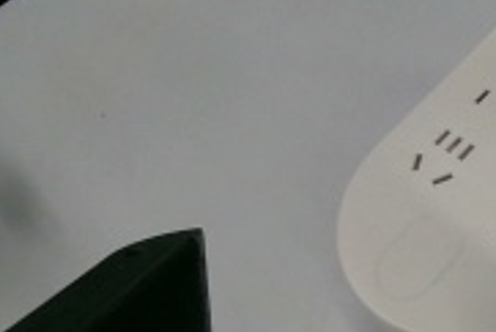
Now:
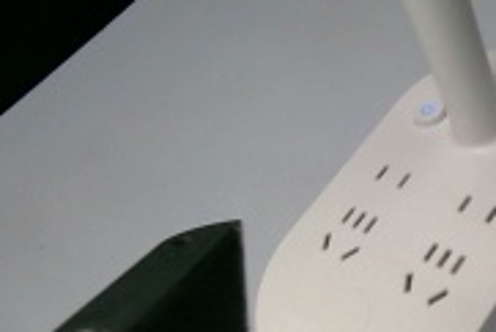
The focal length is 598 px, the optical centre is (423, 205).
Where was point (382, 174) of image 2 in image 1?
[482, 98]
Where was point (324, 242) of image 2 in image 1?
[415, 162]
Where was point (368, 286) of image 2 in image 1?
[460, 218]
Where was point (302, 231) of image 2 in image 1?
[392, 146]
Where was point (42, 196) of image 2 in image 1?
[103, 59]
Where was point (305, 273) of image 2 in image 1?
[393, 192]
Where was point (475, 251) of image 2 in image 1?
out of view
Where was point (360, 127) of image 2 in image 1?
[450, 38]
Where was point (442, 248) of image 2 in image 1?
out of view
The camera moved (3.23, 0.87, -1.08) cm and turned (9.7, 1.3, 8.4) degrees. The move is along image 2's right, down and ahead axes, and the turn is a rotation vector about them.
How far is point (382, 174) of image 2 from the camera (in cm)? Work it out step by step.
Match in image 1: (482, 98)
Lens distortion: small
With the camera's turn undone = (482, 98) rotated by (-9.7, -1.3, -8.4) degrees = (459, 194)
Disparity in x = 459 - 382 = 77 px
Pixels from centre = 459 - 423 = 36 px
Depth = (focal length * move right - pixels from centre * move ahead) / disparity = (598 * 3.23 - 36 * (-1.08)) / 77 = (1931.54 - (-38.88)) / 77 = 1970.42 / 77 = 25.6 cm
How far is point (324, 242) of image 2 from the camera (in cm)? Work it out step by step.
Match in image 1: (415, 162)
Lens distortion: small
With the camera's turn undone = (415, 162) rotated by (-9.7, -1.3, -8.4) degrees = (403, 266)
Disparity in x = 403 - 324 = 79 px
Pixels from centre = 403 - 423 = -20 px
Depth = (focal length * move right - pixels from centre * move ahead) / disparity = (598 * 3.23 - (-20) * (-1.08)) / 79 = (1931.54 - 21.6) / 79 = 1909.94 / 79 = 24.2 cm
